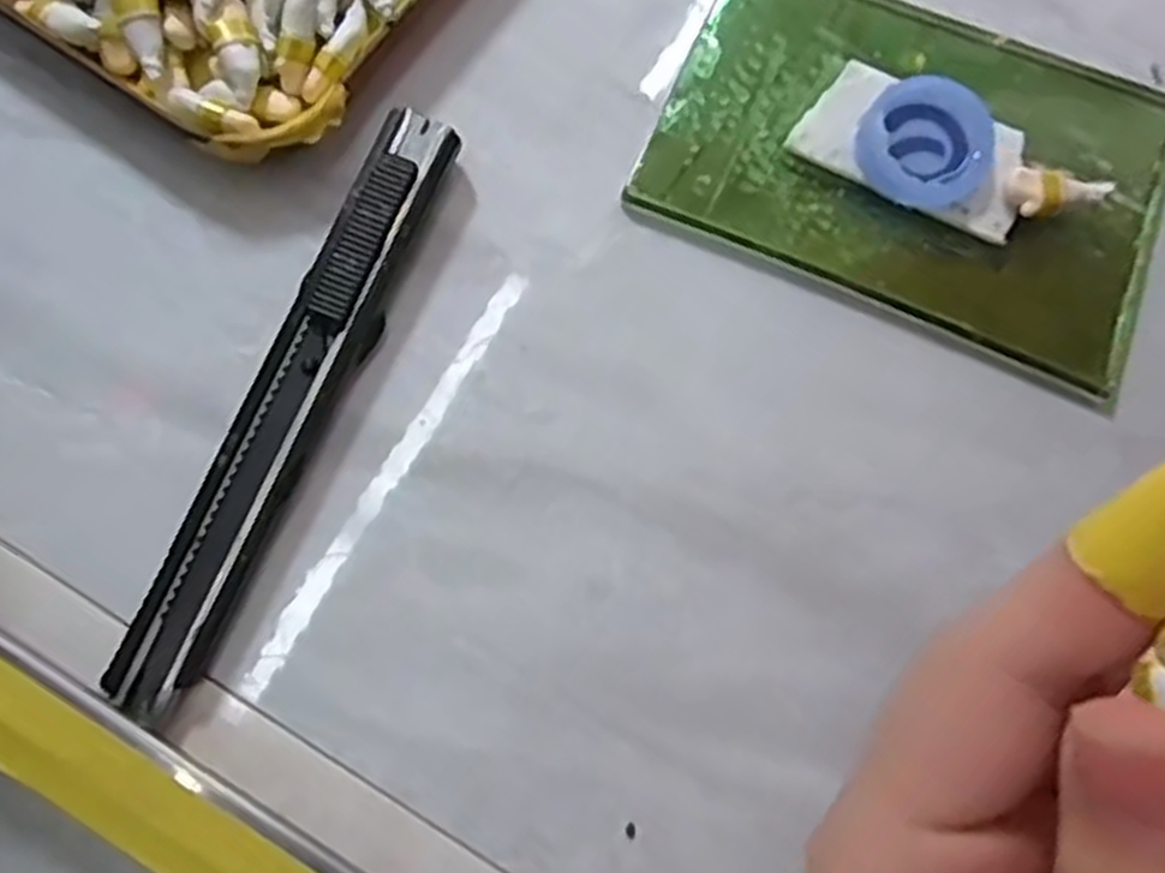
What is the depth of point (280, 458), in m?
0.174
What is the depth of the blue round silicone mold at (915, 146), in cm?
19.3
